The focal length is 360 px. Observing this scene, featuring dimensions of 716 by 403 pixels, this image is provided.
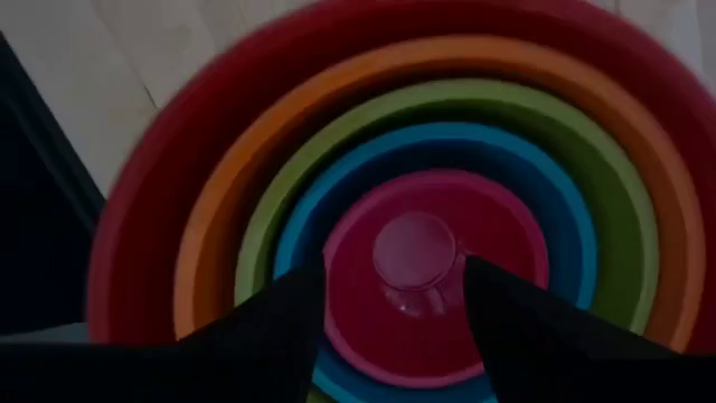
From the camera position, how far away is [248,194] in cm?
14.6

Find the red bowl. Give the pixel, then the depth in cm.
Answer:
[134,213], 12.9 cm

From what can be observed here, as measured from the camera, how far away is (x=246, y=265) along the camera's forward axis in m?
0.158

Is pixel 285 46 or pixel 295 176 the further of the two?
pixel 295 176

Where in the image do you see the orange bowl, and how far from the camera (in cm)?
(448, 58), 12.4 cm

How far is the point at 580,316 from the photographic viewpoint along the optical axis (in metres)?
0.067

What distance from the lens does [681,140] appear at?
133 millimetres

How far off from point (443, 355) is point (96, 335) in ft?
0.502

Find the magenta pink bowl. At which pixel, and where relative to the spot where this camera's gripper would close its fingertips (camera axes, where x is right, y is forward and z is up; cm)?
(414,252), offset (1.8, 8.4, -0.8)

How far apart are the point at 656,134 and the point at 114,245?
0.201 metres

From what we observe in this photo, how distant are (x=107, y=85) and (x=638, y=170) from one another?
0.894 feet

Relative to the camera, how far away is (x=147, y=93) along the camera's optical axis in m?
0.211

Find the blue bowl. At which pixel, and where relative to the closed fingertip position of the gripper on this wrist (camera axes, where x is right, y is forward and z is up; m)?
[448,143], offset (0.027, 0.046, 0.044)

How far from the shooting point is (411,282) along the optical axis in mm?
196

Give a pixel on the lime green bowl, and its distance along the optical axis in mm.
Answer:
(448, 103), 139 mm

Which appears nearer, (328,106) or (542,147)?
(328,106)

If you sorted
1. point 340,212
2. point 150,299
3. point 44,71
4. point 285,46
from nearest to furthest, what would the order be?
point 285,46, point 150,299, point 340,212, point 44,71

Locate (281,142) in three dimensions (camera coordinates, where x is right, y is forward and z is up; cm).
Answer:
(-3.0, 13.8, 2.3)

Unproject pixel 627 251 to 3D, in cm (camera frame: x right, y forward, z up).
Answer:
(12.1, 16.4, -2.2)

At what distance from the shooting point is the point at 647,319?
0.544 feet

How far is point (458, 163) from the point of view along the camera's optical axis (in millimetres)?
167

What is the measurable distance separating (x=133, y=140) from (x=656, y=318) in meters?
0.293
